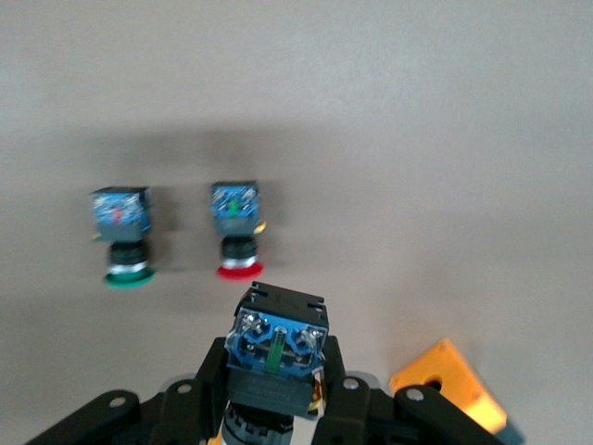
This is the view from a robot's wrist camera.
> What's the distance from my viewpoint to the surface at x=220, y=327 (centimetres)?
Maybe 34.4 cm.
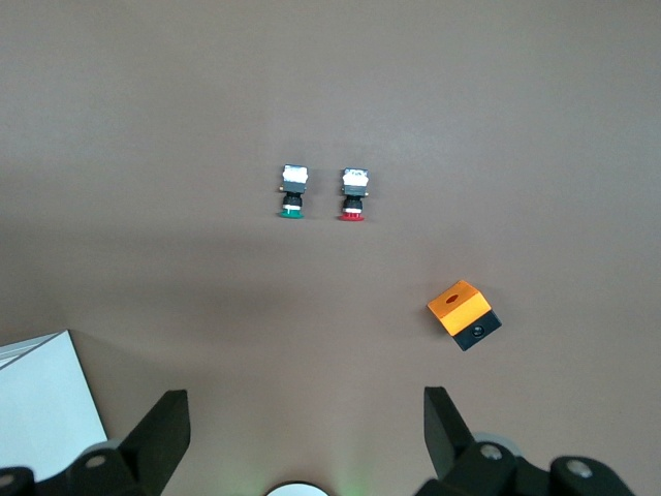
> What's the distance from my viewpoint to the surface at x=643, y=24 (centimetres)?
Maybe 59.2 cm.
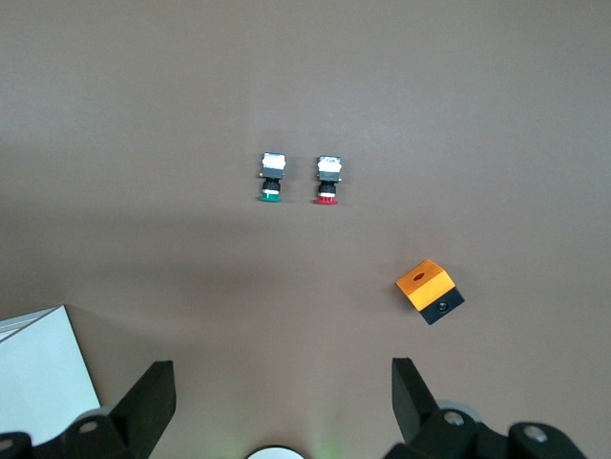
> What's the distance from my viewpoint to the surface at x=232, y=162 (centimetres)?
Maybe 61.9 cm.
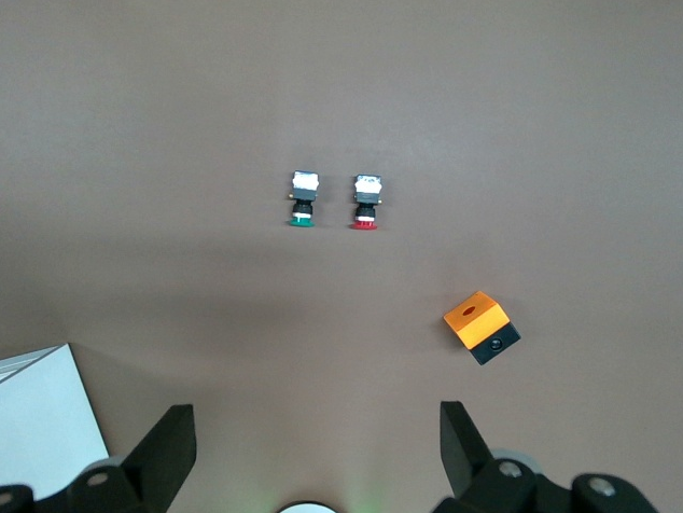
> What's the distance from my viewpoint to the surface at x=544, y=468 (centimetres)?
Maybe 72.1 cm.
